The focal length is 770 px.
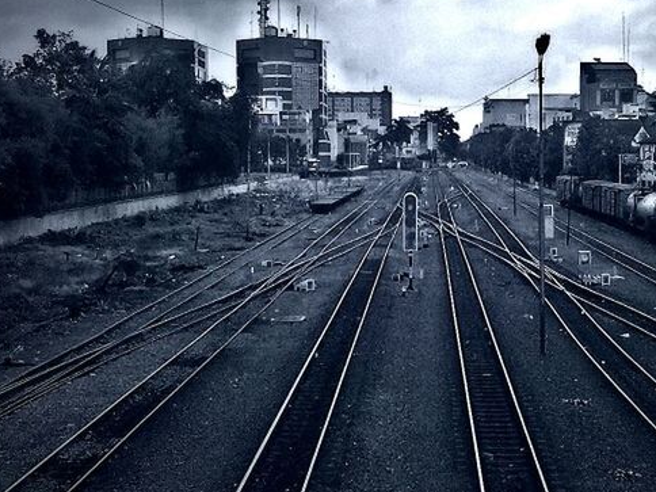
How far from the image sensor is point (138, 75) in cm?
6626

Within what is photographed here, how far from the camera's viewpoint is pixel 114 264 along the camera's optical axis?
32.8 m

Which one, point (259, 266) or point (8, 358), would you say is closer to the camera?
point (8, 358)

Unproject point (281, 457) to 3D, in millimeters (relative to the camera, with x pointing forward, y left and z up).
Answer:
(13363, 727, -3484)

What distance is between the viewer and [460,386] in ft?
54.7

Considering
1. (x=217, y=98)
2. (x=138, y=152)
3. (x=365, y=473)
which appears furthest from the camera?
(x=217, y=98)

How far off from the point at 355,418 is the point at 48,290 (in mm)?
18160

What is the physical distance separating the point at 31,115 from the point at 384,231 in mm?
20831

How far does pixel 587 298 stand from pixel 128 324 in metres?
14.8

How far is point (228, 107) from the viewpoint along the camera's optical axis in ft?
238

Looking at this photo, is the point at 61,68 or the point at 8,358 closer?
the point at 8,358

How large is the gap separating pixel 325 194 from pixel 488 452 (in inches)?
2442

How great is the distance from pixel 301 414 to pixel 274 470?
2627 mm

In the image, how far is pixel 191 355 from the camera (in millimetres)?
20140

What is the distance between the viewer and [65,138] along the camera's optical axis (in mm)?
47556

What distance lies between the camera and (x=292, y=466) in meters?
12.9

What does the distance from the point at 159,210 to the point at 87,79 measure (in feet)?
36.5

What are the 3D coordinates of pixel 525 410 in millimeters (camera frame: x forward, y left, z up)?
(15097, -3892, -3203)

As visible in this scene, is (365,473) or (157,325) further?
(157,325)

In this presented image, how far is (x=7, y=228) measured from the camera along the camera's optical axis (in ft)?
135

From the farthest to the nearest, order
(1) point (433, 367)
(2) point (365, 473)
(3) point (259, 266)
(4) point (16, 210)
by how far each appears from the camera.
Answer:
(4) point (16, 210), (3) point (259, 266), (1) point (433, 367), (2) point (365, 473)

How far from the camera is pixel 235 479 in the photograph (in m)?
12.6

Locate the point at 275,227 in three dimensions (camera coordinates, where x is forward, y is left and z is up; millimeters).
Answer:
(51842, 3333, 1345)
